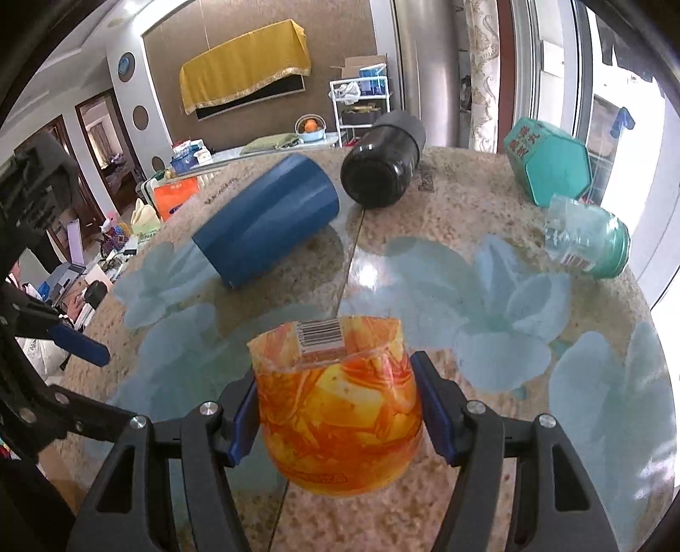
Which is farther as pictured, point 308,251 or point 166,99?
point 166,99

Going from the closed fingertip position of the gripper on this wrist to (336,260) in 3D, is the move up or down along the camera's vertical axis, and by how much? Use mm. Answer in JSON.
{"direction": "up", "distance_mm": 61}

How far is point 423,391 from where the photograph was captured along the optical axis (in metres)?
0.088

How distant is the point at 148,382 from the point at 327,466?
6.88 inches

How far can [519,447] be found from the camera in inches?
2.30

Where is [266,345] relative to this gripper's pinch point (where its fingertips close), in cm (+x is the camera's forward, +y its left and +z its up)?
(-3.6, 2.9, 1.6)

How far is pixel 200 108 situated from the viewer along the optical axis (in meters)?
1.579

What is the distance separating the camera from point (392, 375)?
79 mm

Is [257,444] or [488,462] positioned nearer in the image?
[488,462]

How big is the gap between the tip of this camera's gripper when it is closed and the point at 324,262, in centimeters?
10.7

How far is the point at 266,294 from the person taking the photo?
201mm

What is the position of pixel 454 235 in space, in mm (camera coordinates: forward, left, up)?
(220, -101, 49)

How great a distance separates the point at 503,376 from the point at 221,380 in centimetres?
18.0

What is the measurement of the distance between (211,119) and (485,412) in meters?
2.490

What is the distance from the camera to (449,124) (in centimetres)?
117.5

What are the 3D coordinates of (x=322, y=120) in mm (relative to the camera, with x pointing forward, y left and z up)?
(1464, 135, 1118)

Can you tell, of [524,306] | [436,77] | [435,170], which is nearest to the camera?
[524,306]

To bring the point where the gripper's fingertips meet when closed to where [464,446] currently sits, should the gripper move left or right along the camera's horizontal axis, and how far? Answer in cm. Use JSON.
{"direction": "right", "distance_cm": 3.4}

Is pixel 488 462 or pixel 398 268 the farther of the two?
pixel 398 268

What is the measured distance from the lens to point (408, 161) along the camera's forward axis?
0.758 feet

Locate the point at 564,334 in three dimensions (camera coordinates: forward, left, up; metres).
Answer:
(0.137, -0.161, -0.033)

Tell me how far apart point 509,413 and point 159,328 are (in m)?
0.275

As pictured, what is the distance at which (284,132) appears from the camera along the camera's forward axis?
172.1 centimetres

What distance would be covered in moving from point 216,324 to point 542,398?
0.236m

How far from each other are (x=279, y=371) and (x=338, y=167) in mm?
344

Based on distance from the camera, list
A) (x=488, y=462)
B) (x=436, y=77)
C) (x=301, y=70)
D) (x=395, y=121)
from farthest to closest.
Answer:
(x=301, y=70), (x=436, y=77), (x=395, y=121), (x=488, y=462)

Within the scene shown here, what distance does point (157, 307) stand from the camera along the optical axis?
0.211 metres
